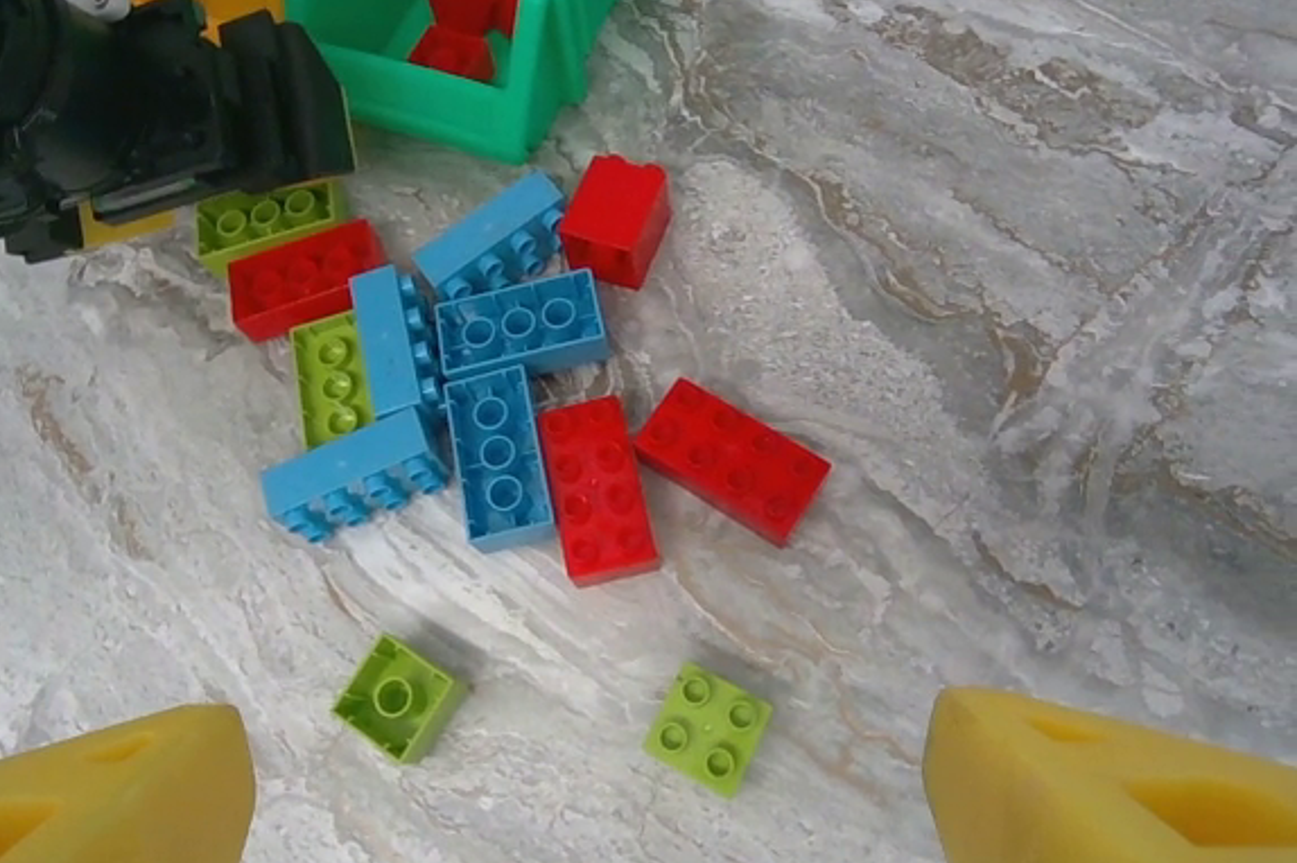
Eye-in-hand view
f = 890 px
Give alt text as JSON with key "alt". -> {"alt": "Red, blue and lime green toy bricks scattered on a grey marbled surface near a green bin, with yellow gripper fingers in the foreground."}
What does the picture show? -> Red, blue and lime green toy bricks lie on a grey marbled surface between two yellow gripper fingers, with a green bin and a black mechanical part at the top.
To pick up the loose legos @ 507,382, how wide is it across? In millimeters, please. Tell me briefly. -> 31 mm or so.
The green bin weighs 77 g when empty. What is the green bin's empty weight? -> 77 g
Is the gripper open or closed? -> The gripper is open.
